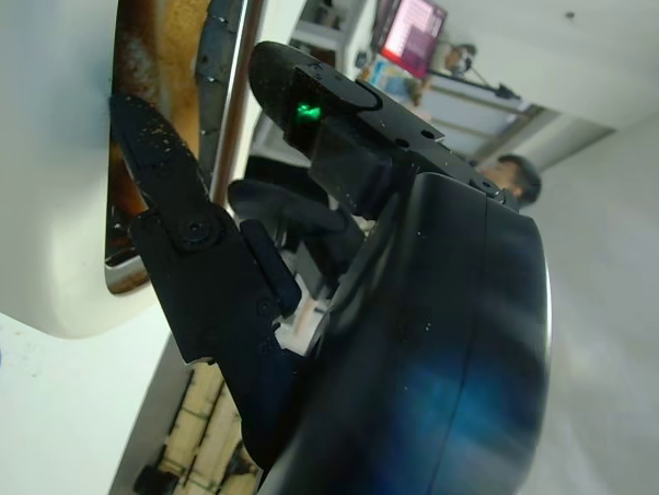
Depth check: is the surface at (356, 34) in front of the surface at (428, 191) from the camera's point of view? Yes or no?
No

Kindly provide the distance between the surface at (428, 191) and the surface at (25, 396). In mm, please. Just the number.
396

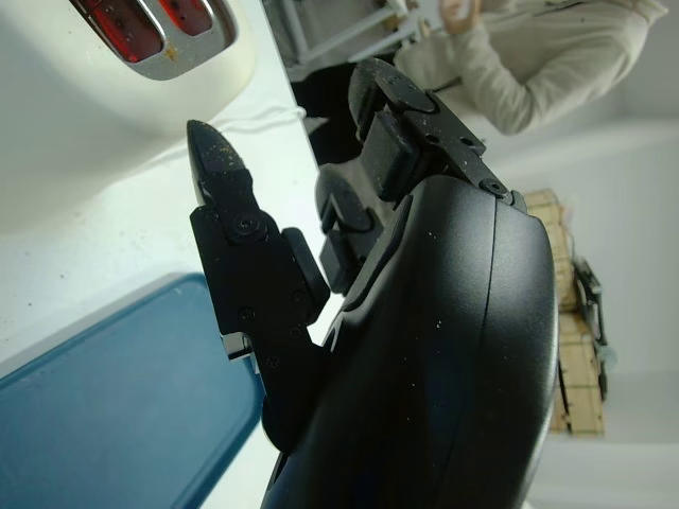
Depth check: is the person at (521, 64) in front of the white table at (117, 239) from the camera's point of view? Yes or no?
No

Kindly provide the distance between the cream toaster at (96, 85) and the blue tray at (106, 415). In mm, please. Just the number.
213

